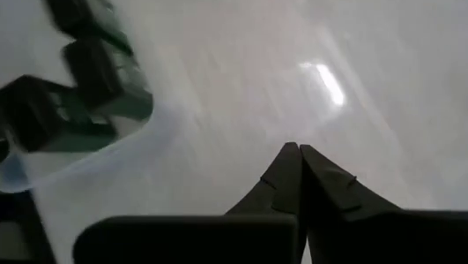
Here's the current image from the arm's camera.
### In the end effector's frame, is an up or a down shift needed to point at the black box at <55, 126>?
Down.

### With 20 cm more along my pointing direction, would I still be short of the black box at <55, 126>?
Nope.

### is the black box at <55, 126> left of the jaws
Yep.

